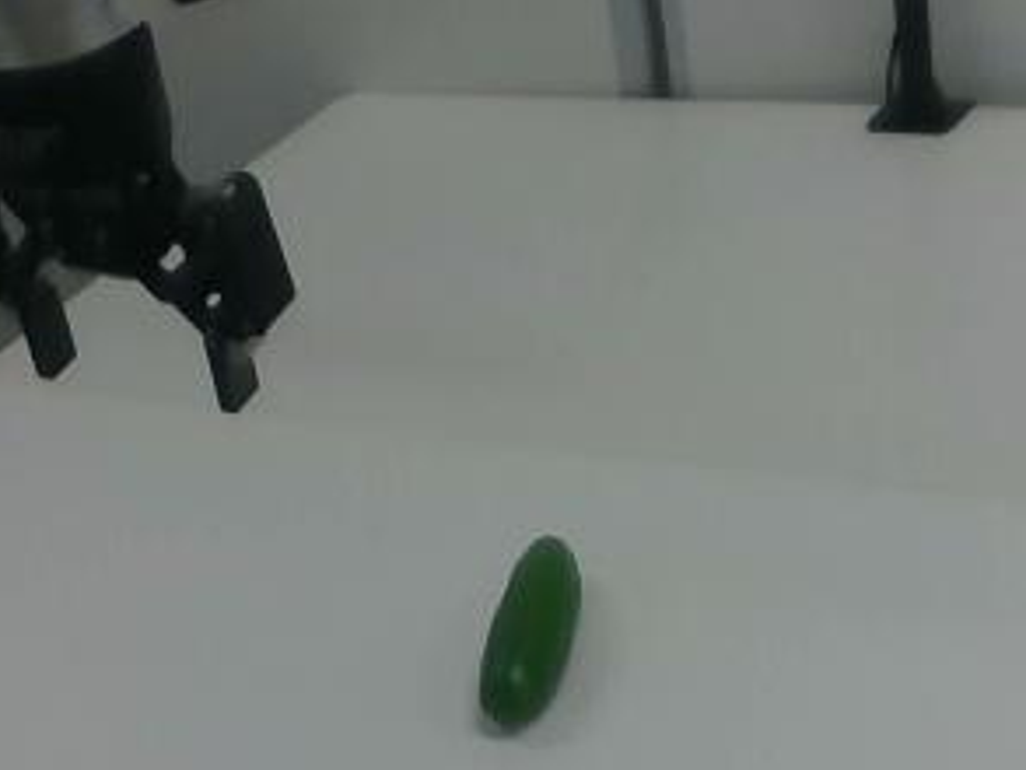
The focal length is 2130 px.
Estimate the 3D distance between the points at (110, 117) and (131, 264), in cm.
6.7
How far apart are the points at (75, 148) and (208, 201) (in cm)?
5.3
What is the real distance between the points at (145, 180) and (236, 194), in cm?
3.5
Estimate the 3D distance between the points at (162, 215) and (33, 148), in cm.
5.7
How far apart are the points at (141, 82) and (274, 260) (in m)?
0.09
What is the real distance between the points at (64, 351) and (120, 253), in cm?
9.9
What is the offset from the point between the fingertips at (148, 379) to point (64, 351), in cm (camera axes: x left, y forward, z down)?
3.9, 1.6, -1.3
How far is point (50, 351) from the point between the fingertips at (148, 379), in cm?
4.5
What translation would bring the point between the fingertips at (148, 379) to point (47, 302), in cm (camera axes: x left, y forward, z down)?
4.3, -0.1, -3.3
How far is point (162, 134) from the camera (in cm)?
81.4
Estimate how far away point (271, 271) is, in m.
0.84
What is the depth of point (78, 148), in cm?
78.9
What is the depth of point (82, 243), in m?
0.85
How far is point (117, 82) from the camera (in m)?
0.78
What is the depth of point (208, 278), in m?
0.86
